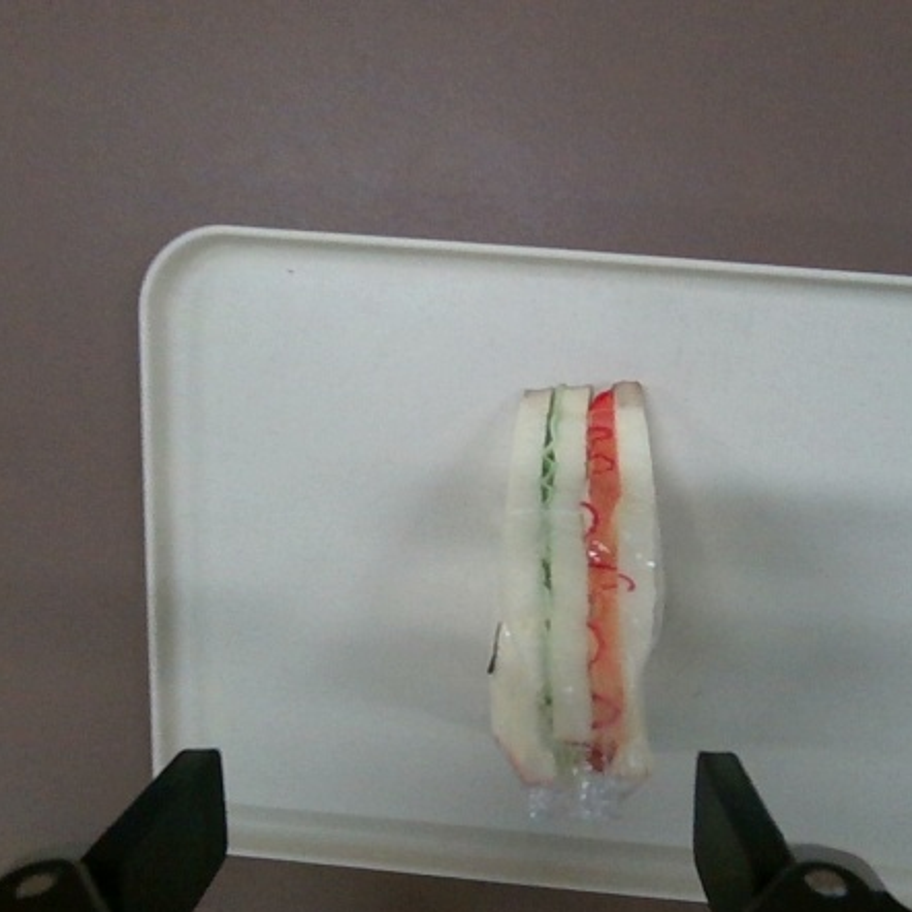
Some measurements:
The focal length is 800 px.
Query: left or right to line up w/ the tray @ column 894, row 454?
Result: Compared with the jaws, the tray is off to the right.
Query: In the camera on the hand, the tray is how much up or down from the gripper center line? [mm]
Result: Relative to where the jaws point in the wrist view, the tray is 47 mm up.
Query: How far must I push the gripper forward so the fingertips line up with the tray? [mm]
Result: Moving straight along its axis, the tool tip reaches the level of the tray after 157 mm.
